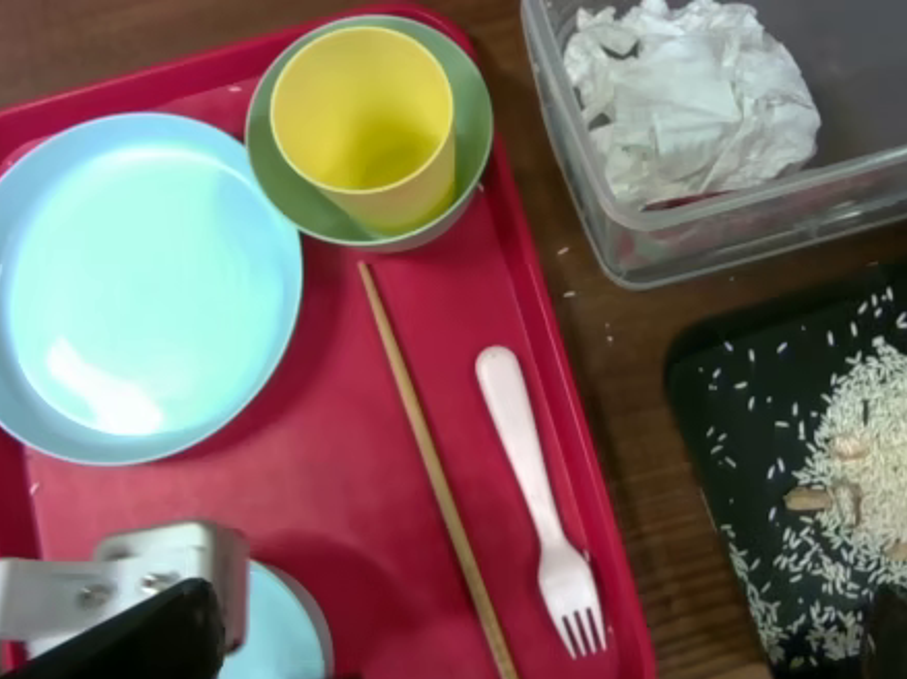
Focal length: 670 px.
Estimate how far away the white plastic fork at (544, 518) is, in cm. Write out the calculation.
Physical span ≈ 15.7 cm
Opposite edges: (488, 350), (590, 654)
Span in pixels = √((590 - 488)² + (654 - 350)²) = 321 px
Distance = focal length · physical span / span in pixels = 670 · 15.7 / 321 = 32.8 cm
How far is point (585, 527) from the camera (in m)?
0.331
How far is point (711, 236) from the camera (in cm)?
32.0
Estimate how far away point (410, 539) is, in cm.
33.6
